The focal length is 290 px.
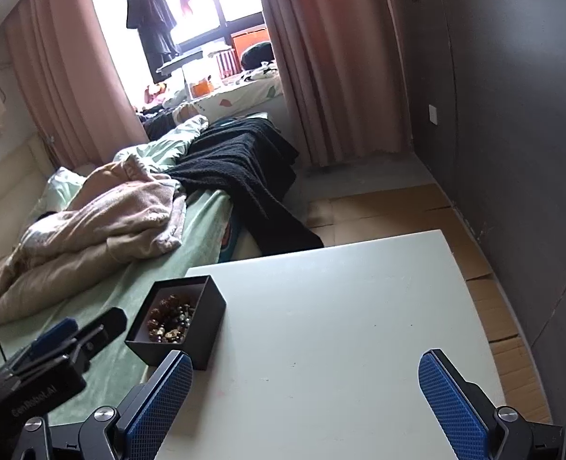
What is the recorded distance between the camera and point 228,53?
6.805 ft

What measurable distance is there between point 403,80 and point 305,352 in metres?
1.587

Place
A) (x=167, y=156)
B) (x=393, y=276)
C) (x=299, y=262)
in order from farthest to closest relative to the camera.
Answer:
1. (x=167, y=156)
2. (x=299, y=262)
3. (x=393, y=276)

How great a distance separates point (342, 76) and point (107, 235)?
4.435 ft

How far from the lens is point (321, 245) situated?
1117 millimetres

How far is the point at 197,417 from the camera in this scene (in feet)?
0.860

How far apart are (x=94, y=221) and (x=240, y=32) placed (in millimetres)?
2265

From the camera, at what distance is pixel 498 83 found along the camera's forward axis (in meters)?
0.543

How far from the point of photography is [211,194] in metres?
0.785

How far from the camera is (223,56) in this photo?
208.2 cm

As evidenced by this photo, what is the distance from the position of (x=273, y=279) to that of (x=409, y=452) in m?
0.295

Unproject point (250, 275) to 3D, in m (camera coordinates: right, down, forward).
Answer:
(-0.051, 0.069, 0.440)

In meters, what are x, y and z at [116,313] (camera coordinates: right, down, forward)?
(-0.106, 0.048, 0.155)

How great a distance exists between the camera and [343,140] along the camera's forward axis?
161.6 cm

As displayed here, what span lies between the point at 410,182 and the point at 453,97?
1.876ft

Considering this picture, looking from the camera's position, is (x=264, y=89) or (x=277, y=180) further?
(x=264, y=89)

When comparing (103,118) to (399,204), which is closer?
(399,204)

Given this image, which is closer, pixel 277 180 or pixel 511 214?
pixel 511 214

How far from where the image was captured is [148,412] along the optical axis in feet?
0.224

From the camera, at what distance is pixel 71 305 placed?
54.0 cm

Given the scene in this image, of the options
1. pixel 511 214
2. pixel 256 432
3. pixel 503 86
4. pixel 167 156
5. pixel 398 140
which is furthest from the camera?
pixel 398 140

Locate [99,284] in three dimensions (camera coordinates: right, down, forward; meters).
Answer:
(-0.428, 0.108, 0.567)

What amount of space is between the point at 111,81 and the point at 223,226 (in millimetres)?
1590
